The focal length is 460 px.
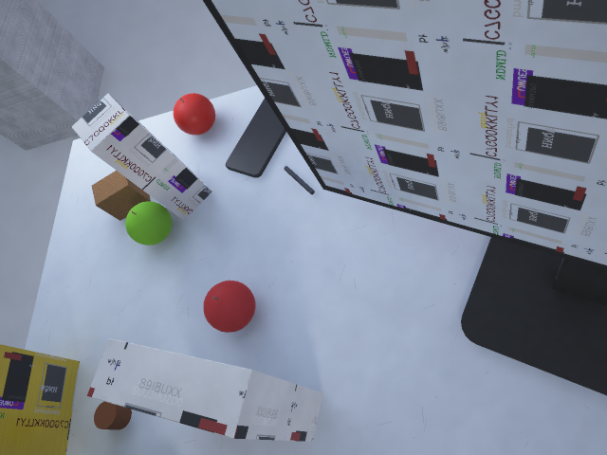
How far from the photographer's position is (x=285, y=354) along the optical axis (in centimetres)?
60.1

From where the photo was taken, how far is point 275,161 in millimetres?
746

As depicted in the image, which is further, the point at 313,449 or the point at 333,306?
the point at 333,306

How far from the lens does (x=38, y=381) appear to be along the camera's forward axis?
640mm

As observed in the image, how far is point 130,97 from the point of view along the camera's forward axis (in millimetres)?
2084

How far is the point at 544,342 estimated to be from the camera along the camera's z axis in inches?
19.28

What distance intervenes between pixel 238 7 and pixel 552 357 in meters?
0.459

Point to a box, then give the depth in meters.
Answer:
(118, 195), 0.764 meters

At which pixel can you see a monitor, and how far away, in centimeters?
(527, 158), 29.9 centimeters

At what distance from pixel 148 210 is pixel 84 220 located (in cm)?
20.4

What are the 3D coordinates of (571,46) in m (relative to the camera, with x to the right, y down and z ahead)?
(0.125, -0.085, 0.208)

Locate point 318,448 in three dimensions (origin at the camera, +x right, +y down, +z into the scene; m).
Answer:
(0.018, 0.261, 0.538)

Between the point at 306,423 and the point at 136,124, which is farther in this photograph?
the point at 136,124

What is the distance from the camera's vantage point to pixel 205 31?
209.9 centimetres

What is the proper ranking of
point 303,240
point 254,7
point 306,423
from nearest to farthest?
point 254,7 → point 306,423 → point 303,240

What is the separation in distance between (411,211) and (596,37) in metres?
0.282

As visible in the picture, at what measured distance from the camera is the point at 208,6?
0.313 m

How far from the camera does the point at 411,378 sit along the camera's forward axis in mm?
533

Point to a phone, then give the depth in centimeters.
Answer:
(257,143), 76.5 centimeters

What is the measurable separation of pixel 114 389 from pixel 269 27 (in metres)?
0.351
